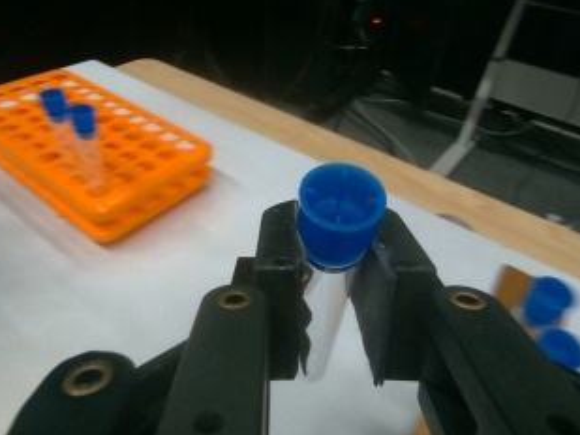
whether the spot at pixel (x=436, y=89) is farther from the viewer than the spot at pixel (x=560, y=336)
(Y/N)
Y
whether the spot at pixel (x=421, y=34) is farther from the viewer than the spot at pixel (x=121, y=237)
(Y/N)
Y
whether the spot at pixel (x=534, y=53) is farther from the viewer than the spot at pixel (x=6, y=396)
(Y/N)
Y
Is the gap between the camera and the spot at pixel (x=547, y=165) smaller than 2ft? (Y/N)
N
